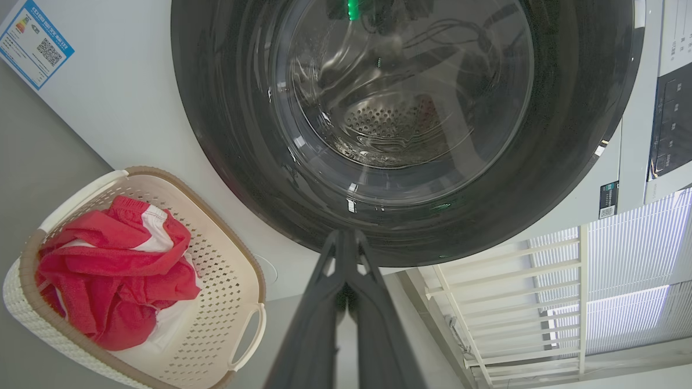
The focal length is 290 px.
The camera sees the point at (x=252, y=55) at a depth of 34.2 centimeters.
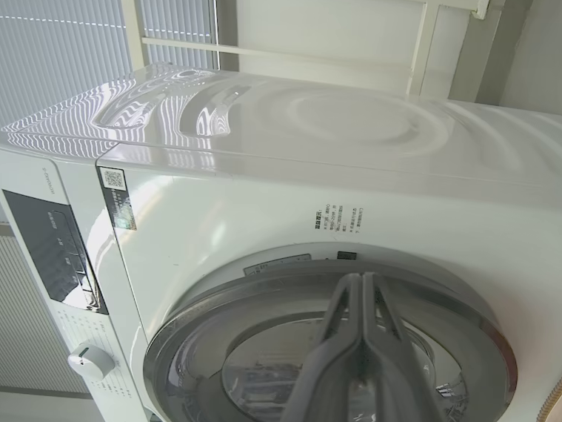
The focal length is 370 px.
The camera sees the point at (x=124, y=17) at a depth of 124.0 centimeters.
